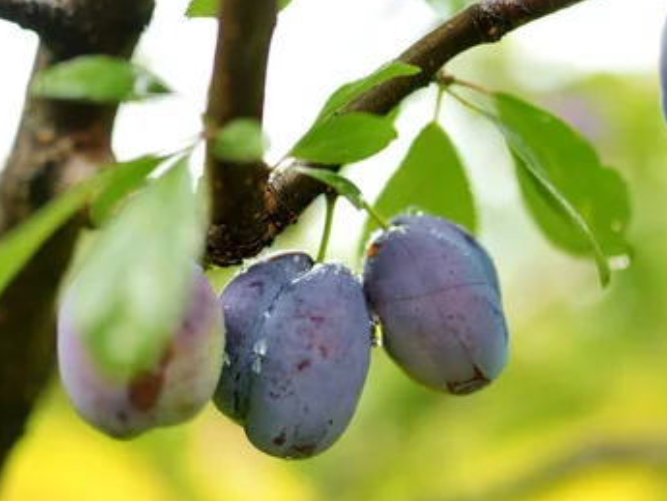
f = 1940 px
true length of the cluster of plum at pixel <310, 339>	10 cm
